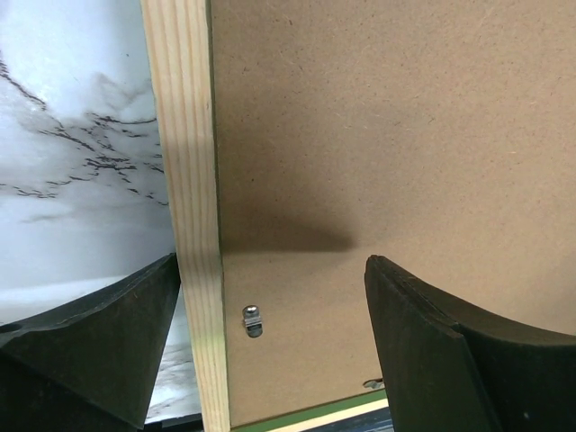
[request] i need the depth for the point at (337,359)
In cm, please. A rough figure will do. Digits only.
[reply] 21
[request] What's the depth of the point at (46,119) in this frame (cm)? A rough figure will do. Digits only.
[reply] 10
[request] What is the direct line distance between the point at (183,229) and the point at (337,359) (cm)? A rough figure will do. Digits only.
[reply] 14
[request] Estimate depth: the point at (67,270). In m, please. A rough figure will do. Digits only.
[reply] 0.14
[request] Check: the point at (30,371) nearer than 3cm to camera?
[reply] No.
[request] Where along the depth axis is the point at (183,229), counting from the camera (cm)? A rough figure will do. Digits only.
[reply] 12
